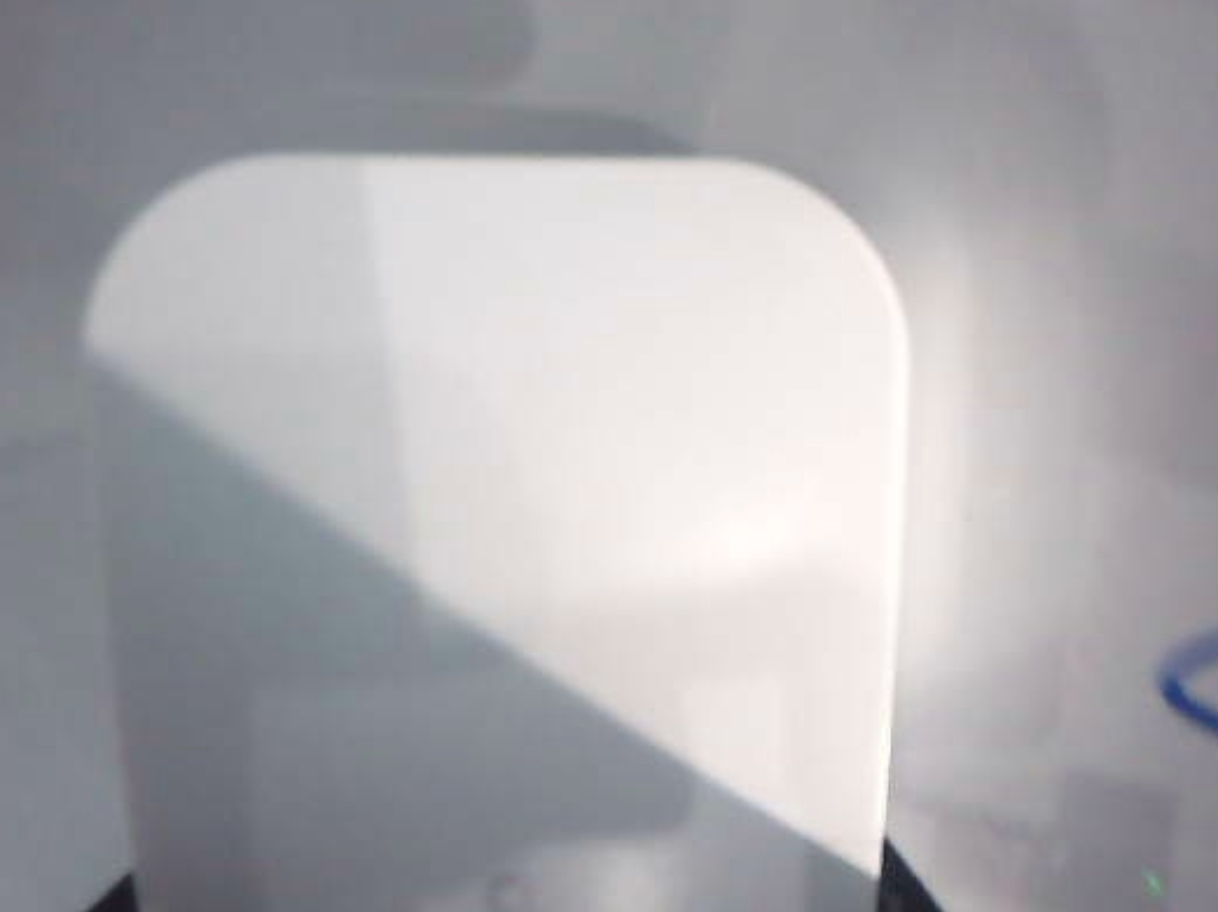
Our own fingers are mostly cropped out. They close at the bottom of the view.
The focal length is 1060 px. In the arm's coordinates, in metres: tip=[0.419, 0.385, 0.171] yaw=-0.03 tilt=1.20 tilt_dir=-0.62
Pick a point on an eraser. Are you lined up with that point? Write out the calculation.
Eraser: at (503, 562)
Where the gripper would land if lowered vertically: (531, 875)
Error right in the image ≈ 0.019 m (as if seen from straight overhead; perspective puts the point's pixel left of the landing spot)
Error up in the image ≈ 0.022 m
Image right, in the arm's axes = (cos(yaw), sin(yaw)) = (cos(-0.03), sin(-0.03)) = (1.000, -0.030)
Image up, in the arm's axes = (-sin(yaw), cos(yaw)) = (0.030, 1.000)
Move = error right · image right + error up · image up = 0.019 · (1.000, -0.030) + 0.022 · (0.030, 1.000) = (0.020, 0.021) m
Goal = tip + move = (0.419, 0.385) + (0.020, 0.021) = (0.439, 0.406) m
Distance to move = √(0.020² + 0.021²) = 0.029 m
Lined up (within 0.02 m)? 0.029 ≥ 0.02, so no
